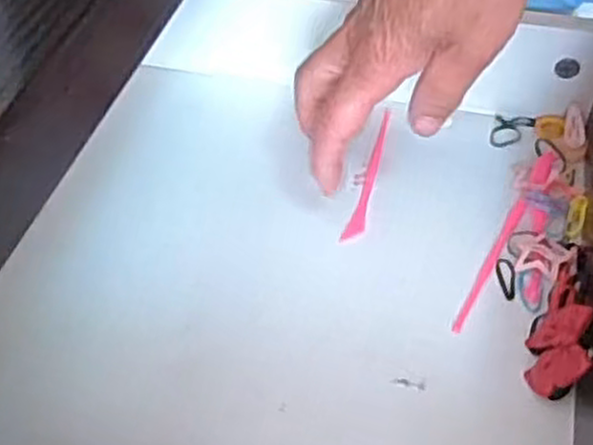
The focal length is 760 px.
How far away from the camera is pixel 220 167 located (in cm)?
44.3

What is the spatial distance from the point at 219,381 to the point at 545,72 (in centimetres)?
25.3

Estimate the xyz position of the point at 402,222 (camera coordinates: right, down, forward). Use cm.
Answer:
(5.7, 0.0, 40.9)

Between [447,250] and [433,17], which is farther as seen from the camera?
[447,250]

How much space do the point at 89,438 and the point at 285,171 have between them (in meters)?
0.189

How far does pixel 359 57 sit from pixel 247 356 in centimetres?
14.7

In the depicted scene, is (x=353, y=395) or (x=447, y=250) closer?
(x=353, y=395)

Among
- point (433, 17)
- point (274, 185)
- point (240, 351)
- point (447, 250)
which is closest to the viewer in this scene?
point (433, 17)

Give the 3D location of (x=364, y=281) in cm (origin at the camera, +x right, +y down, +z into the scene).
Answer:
(3.4, 3.0, 38.4)

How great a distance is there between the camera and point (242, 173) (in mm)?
441

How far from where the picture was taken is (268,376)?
1.142ft

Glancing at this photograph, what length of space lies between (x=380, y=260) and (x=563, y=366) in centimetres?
10.7

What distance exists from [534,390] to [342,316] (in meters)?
0.094

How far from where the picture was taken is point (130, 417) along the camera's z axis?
334 mm

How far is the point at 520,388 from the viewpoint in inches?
13.35

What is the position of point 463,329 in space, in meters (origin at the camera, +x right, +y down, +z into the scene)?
(0.079, 0.051, 0.363)

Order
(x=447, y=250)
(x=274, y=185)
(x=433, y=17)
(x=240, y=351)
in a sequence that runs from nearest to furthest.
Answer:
(x=433, y=17), (x=240, y=351), (x=447, y=250), (x=274, y=185)

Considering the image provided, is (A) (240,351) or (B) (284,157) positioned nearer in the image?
(A) (240,351)

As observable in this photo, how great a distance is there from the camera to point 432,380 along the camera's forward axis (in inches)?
13.55

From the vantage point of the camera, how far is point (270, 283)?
1.264ft

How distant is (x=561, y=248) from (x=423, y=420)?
4.75 inches

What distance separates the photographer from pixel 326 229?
1.350 feet

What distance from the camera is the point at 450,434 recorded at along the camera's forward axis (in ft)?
1.079
